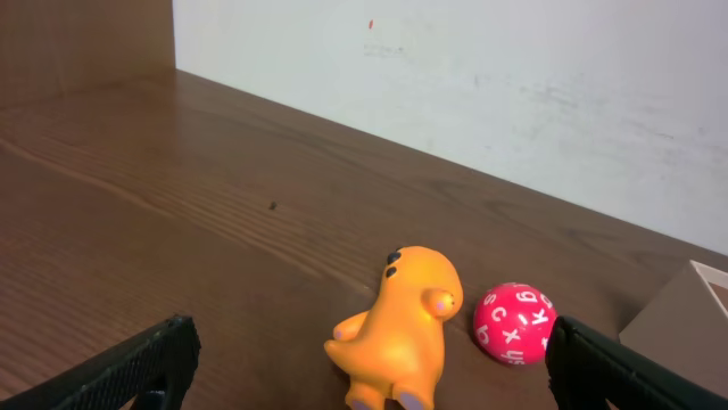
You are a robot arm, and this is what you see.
If the red lettered ball tows the orange dinosaur toy behind it, which way is the pair heading in the image, left or right? right
Which direction would be a mistaken instruction for sliding from the orange dinosaur toy over to the red lettered ball in this image, right or left? left
